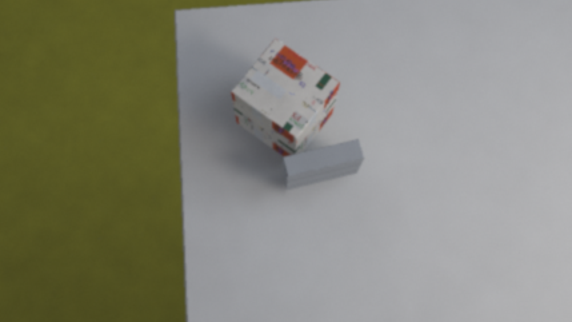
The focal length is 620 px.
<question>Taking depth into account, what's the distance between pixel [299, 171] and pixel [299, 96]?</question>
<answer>76 millimeters</answer>
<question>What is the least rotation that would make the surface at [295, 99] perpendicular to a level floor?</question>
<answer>90°</answer>
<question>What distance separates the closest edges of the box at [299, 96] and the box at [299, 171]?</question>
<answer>6 millimeters</answer>
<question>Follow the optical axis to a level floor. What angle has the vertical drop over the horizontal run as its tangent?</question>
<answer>74°</answer>
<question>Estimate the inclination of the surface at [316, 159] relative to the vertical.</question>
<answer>90°</answer>
